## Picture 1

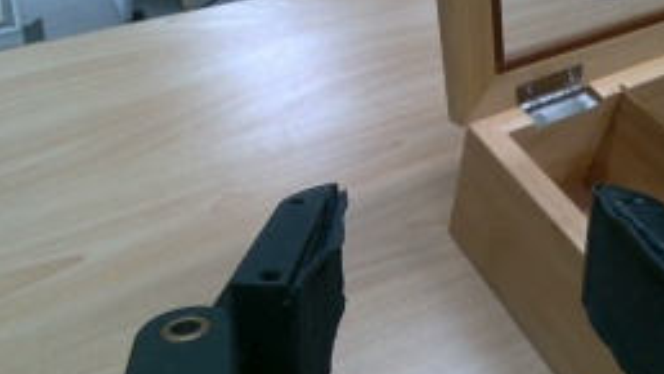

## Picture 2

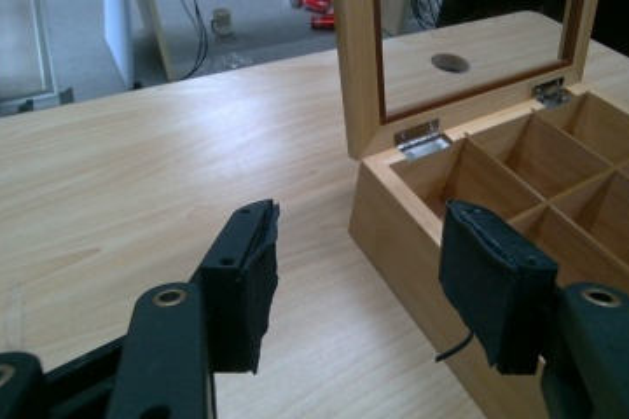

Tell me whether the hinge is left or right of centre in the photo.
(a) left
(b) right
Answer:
(b) right
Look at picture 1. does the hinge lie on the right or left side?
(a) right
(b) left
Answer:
(a) right
